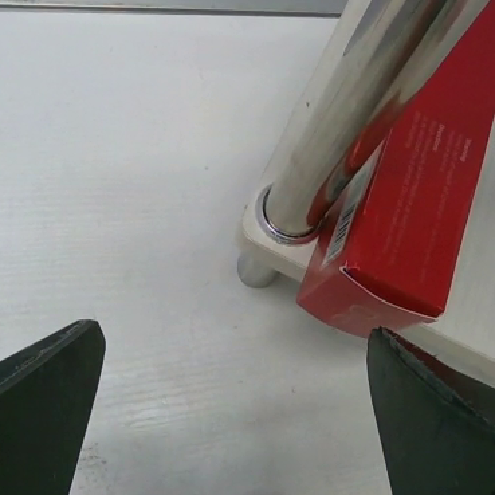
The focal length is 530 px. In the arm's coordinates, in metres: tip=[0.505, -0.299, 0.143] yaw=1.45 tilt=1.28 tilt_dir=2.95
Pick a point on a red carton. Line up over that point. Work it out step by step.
Red carton: at (382, 263)
Going straight down, the gripper lands at: (189, 402)
Error right in the image ≈ 0.052 m
Error up in the image ≈ 0.030 m
Image right, in the arm's axes = (cos(yaw), sin(yaw)) = (cos(1.45), sin(1.45)) = (0.121, 0.993)
Image up, in the arm's axes = (-sin(yaw), cos(yaw)) = (-0.993, 0.121)
Move = error right * image right + error up * image up = 0.052 * (0.121, 0.993) + 0.030 * (-0.993, 0.121) = (-0.023, 0.055) m
Goal = tip + move = (0.505, -0.299) + (-0.023, 0.055) = (0.482, -0.244) m
Distance to move = sqrt((-0.023)^2 + 0.055^2) = 0.060 m
Already lined up (within 0.02 m)? 0.060 >= 0.02, so no
